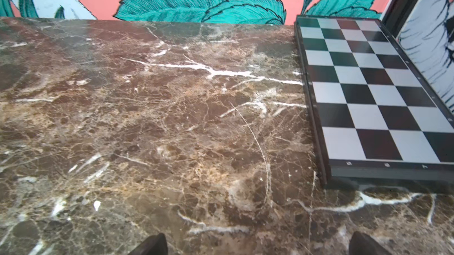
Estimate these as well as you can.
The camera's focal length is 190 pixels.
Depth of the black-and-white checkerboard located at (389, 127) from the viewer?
around 0.182 m
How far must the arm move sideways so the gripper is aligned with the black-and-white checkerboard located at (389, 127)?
right 0.128 m
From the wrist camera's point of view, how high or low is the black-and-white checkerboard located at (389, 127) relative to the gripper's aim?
up 0.015 m
